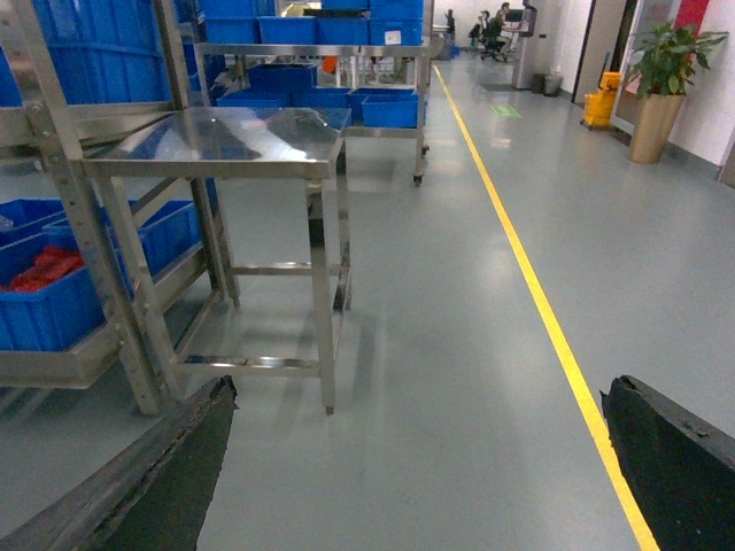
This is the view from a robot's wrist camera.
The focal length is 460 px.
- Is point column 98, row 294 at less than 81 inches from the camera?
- Yes.
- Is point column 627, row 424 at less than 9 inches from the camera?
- Yes.
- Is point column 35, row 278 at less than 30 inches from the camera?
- No.
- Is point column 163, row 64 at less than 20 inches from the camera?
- No.
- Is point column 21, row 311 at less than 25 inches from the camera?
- No.
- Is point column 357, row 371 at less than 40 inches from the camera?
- No.
